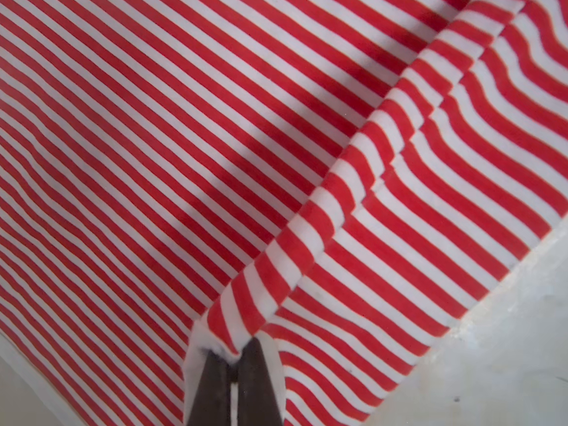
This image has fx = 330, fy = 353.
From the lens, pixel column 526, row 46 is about 12.0 centimetres away.
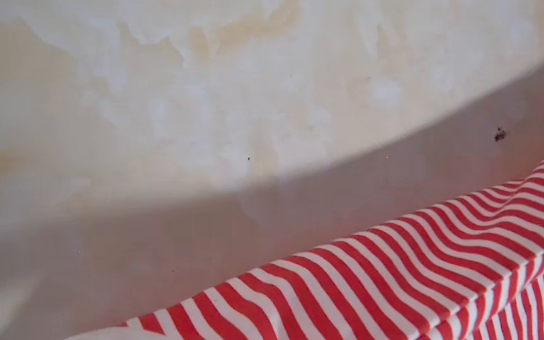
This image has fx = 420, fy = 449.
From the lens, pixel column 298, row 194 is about 18.0 centimetres away.
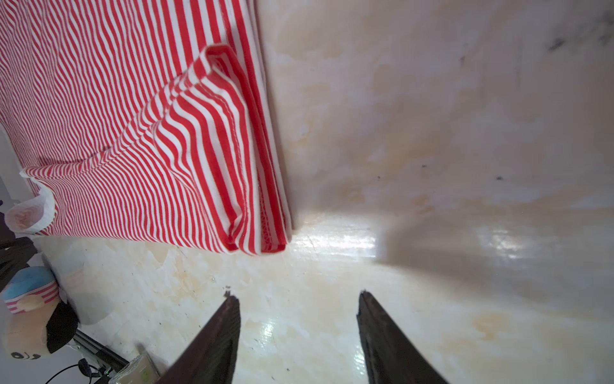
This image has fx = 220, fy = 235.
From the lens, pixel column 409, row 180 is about 9.3 centimetres away.
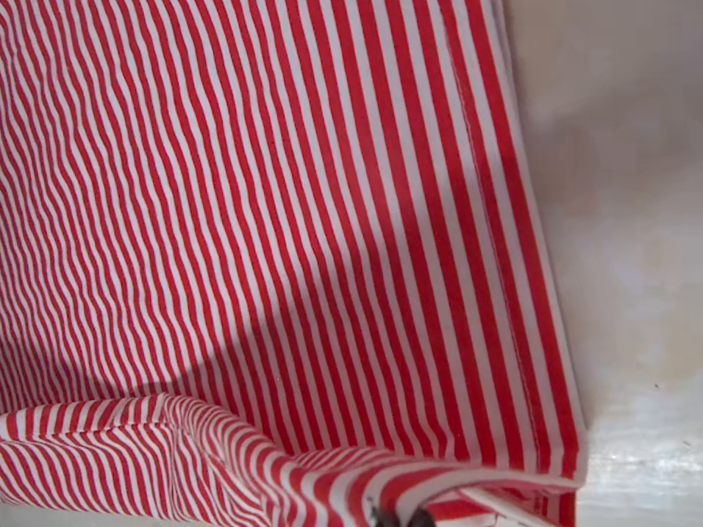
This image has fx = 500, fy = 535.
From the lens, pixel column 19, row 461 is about 35.0 centimetres away.
